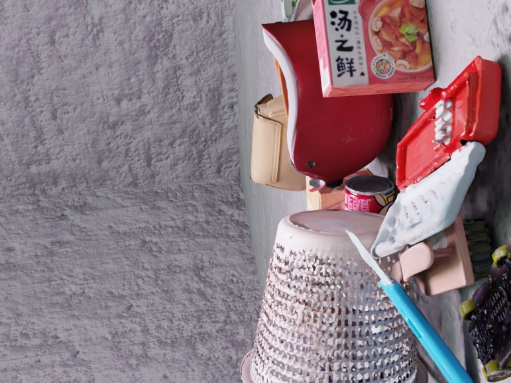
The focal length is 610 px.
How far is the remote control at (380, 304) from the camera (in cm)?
87.8
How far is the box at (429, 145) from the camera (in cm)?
56.4
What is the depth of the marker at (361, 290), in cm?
92.0
